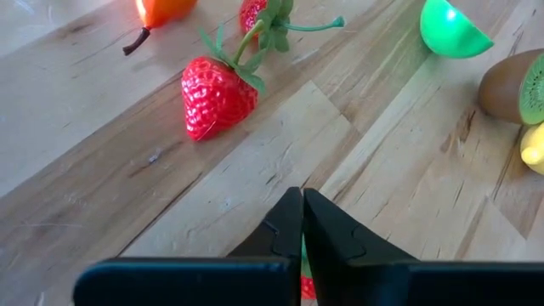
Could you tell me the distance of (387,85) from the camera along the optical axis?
17.0 cm

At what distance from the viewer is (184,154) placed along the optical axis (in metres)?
0.121

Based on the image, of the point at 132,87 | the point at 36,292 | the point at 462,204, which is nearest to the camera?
the point at 36,292

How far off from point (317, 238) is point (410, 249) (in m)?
0.100

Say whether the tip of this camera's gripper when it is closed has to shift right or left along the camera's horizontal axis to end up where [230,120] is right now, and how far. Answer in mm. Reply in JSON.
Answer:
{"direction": "left", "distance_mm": 28}

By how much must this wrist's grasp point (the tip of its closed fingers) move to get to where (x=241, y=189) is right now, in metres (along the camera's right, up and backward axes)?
(-0.025, 0.004, -0.016)

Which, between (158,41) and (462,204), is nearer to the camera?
(158,41)

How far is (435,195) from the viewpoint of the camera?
0.163m

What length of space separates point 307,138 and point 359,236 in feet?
0.267

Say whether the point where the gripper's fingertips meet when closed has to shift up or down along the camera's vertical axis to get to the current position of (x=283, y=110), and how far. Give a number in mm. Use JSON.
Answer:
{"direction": "up", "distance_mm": 42}

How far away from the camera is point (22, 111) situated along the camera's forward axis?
0.104m

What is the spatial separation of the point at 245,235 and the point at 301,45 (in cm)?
10.7

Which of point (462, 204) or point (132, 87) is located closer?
point (132, 87)

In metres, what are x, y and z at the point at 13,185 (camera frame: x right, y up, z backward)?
(-0.094, -0.011, -0.098)

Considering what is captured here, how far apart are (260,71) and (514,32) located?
239 mm

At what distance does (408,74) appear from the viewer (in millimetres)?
178

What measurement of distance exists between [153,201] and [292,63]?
0.099 m

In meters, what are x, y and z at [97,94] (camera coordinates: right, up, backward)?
(-0.074, 0.025, -0.114)

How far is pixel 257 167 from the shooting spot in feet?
0.428

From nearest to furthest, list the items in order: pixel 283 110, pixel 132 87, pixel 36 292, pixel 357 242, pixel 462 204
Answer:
pixel 357 242
pixel 36 292
pixel 132 87
pixel 283 110
pixel 462 204

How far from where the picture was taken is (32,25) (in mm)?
112

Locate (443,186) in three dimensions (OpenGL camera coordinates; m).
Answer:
(0.104, -0.019, -0.167)

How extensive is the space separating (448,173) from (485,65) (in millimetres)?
104

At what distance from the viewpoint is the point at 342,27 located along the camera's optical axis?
167mm

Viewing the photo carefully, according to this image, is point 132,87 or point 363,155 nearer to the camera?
point 132,87

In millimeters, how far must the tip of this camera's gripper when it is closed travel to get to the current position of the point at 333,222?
35

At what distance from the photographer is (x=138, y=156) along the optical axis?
114 millimetres
